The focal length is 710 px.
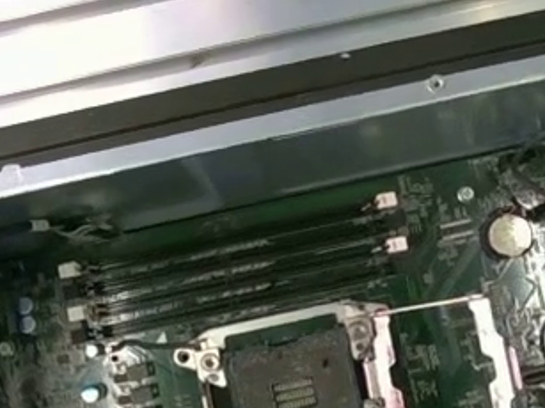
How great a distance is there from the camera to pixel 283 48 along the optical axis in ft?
1.213

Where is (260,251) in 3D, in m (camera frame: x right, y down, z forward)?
(-0.006, 0.022, 0.331)

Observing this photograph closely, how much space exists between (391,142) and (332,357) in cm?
10.6

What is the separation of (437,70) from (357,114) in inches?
0.96

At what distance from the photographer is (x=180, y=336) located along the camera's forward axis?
0.327 meters

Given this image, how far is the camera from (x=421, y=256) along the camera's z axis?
1.083ft

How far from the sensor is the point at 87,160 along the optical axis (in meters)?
0.189

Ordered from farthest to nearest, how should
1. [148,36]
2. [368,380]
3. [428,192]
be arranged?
[148,36] > [428,192] > [368,380]

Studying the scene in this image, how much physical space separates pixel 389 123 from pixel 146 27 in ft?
0.602

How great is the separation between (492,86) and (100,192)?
0.153 m

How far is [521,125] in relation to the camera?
295mm

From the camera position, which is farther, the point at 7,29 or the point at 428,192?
the point at 7,29

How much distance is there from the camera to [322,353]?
12.66 inches

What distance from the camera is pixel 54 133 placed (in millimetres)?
190

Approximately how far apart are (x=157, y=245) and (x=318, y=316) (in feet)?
0.272

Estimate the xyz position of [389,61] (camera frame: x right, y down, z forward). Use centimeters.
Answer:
(3.1, -3.8, 19.0)

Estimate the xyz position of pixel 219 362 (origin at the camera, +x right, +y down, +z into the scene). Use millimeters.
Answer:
(-24, 73, 322)

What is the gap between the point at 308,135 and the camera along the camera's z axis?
238 mm

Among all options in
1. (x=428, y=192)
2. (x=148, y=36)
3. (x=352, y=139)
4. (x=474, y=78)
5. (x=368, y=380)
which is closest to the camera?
(x=474, y=78)

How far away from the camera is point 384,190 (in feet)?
1.099

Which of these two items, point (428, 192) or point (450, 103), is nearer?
point (450, 103)

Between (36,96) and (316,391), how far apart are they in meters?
0.209

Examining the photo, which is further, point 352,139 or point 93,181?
point 352,139
